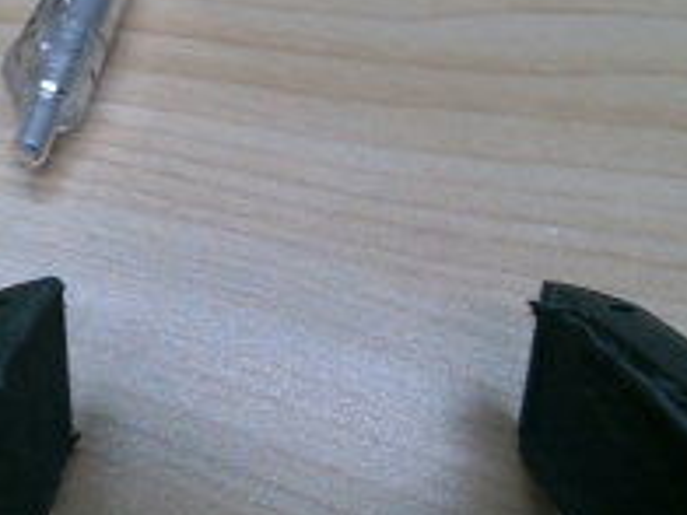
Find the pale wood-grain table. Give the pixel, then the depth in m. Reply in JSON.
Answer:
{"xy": [545, 99], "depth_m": 0.146}

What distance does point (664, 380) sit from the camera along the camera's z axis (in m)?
0.07

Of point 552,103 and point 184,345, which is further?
point 552,103

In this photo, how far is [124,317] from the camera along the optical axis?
0.368ft

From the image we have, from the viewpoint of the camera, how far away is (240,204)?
12.6 centimetres

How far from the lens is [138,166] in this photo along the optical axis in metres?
0.13

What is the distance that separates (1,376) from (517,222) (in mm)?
88

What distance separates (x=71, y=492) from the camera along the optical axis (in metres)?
0.10

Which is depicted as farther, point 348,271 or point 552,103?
point 552,103

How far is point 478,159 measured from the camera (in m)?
0.14

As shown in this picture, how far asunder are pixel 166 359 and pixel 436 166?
0.06 metres

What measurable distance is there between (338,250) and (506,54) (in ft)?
0.18

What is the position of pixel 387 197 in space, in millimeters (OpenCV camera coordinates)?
(7, -10, 130)

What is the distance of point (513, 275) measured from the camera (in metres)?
0.12

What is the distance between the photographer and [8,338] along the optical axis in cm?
7.2

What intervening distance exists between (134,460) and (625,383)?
0.06 meters

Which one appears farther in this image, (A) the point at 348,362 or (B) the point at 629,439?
(A) the point at 348,362

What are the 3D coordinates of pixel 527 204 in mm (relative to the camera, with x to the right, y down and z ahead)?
(30, -8, 132)
